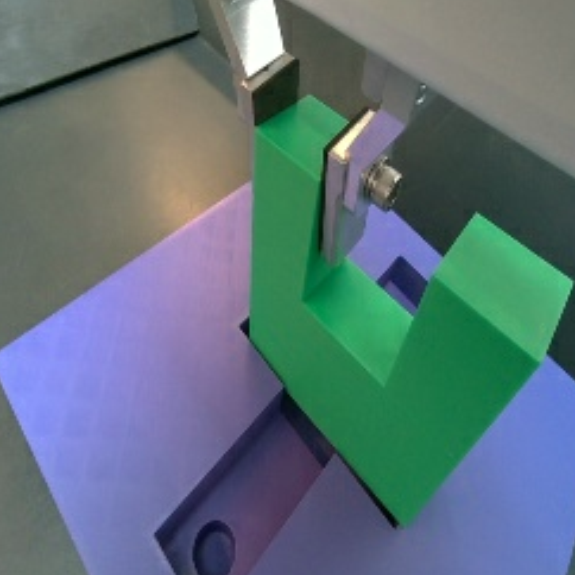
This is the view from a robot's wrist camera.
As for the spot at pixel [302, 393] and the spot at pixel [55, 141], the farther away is the spot at pixel [55, 141].
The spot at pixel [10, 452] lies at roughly 0.200 meters from the camera.
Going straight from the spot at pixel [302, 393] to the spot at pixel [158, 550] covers 0.079 meters.
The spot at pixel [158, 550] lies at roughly 0.144 meters from the camera.
